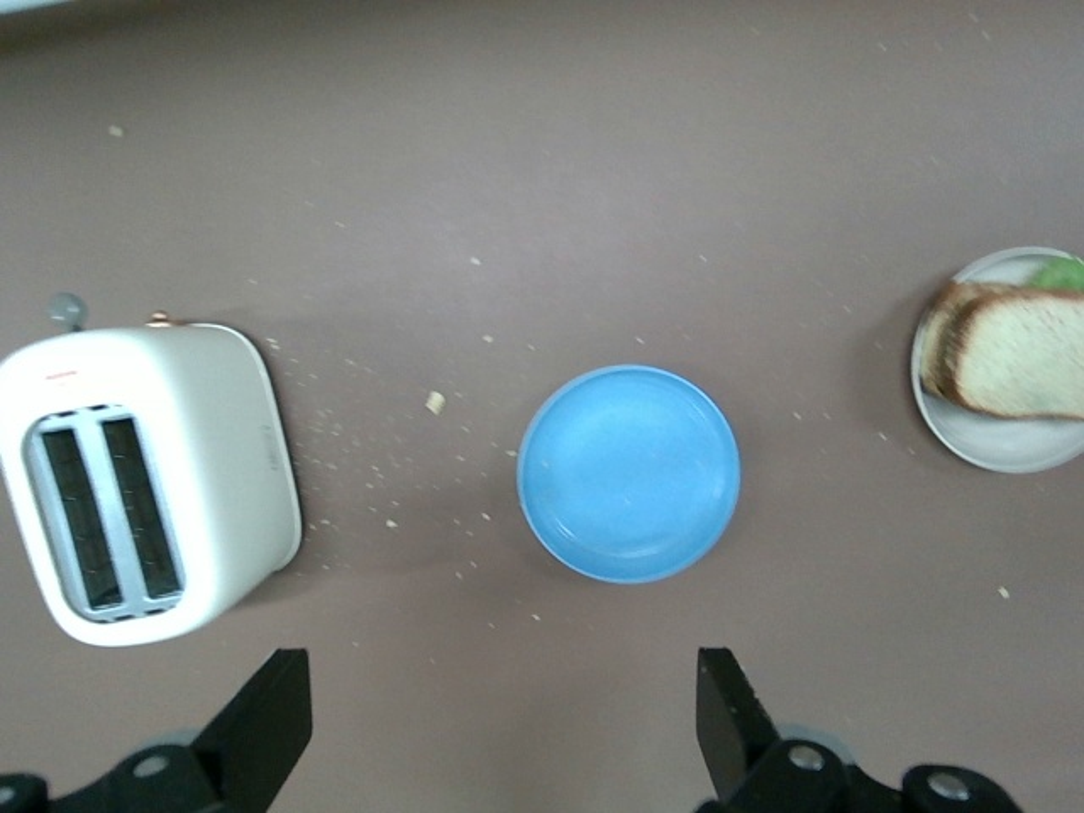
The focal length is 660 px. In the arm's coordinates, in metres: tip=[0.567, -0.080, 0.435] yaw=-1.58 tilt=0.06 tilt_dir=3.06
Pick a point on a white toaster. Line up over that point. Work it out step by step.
White toaster: pixel (144, 456)
Where the gripper would land: (538, 414)
Error right in the picture: about -0.275 m
Error up in the picture: about -0.006 m
Picture right, in the arm's axes = (cos(yaw), sin(yaw)) = (cos(-1.58), sin(-1.58)) = (-0.009, -1.000)
Picture up, in the arm's axes = (-sin(yaw), cos(yaw)) = (1.000, -0.009)
Move = error right * picture right + error up * picture up = -0.275 * (-0.009, -1.000) + (-0.006) * (1.000, -0.009) = (-0.004, 0.275) m
Goal = tip + move = (0.567, -0.080) + (-0.004, 0.275) = (0.563, 0.195) m
Distance to move = sqrt((-0.004)^2 + 0.275^2) = 0.275 m
Already lined up (within 0.02 m)? 0.275 >= 0.02, so no
